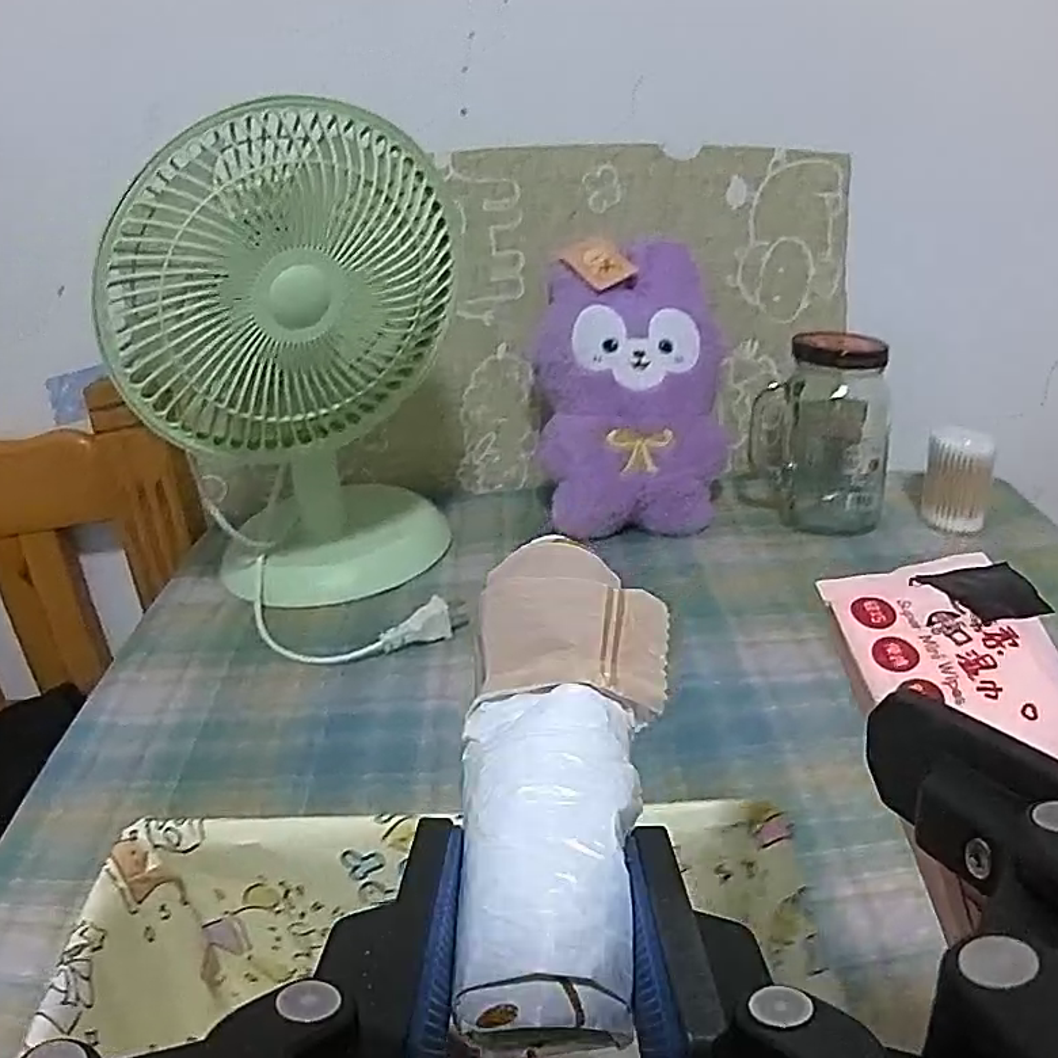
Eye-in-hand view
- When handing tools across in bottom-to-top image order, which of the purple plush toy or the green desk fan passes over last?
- The green desk fan.
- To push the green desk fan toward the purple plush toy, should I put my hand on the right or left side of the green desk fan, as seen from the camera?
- Left.
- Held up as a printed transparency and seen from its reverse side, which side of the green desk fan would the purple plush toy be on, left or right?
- Left.
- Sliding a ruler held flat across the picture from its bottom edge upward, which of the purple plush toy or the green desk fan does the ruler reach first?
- The purple plush toy.
